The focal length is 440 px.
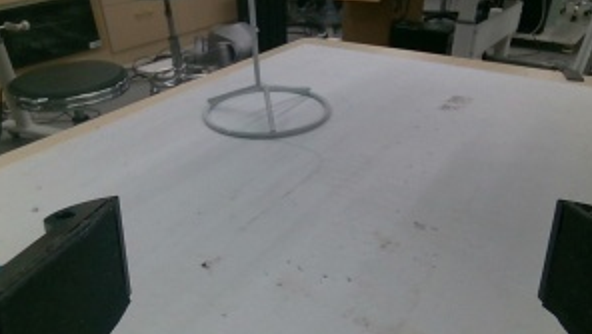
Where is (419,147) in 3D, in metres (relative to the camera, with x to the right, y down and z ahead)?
(0.113, -0.018, 0.403)

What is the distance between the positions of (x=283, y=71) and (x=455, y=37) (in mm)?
1683

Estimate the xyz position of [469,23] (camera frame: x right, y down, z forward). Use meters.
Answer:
(0.773, -0.641, 1.981)

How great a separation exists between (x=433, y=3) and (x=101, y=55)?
268.1cm

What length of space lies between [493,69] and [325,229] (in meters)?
0.431

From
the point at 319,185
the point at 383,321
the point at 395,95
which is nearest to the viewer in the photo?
the point at 383,321

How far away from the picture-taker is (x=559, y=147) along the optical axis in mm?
398

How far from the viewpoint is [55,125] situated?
1.902 metres

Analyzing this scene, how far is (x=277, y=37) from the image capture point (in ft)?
8.384

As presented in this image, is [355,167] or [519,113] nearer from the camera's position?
[355,167]

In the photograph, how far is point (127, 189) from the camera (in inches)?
13.76

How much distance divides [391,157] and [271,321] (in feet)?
0.681

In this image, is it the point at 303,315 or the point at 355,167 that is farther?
the point at 355,167

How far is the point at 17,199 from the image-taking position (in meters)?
0.339

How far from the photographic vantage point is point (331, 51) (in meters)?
0.687

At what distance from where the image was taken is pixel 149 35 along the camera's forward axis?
2.867 metres

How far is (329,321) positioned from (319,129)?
24.4 cm

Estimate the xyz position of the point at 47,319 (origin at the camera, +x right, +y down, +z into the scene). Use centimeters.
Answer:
(-3.7, 2.3, 6.2)

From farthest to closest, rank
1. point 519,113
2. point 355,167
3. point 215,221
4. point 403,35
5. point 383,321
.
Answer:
point 403,35 > point 519,113 > point 355,167 > point 215,221 > point 383,321

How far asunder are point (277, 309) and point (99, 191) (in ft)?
0.635

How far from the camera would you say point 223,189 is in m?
0.347

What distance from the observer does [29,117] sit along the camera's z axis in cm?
189.2

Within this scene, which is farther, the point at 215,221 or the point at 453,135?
the point at 453,135
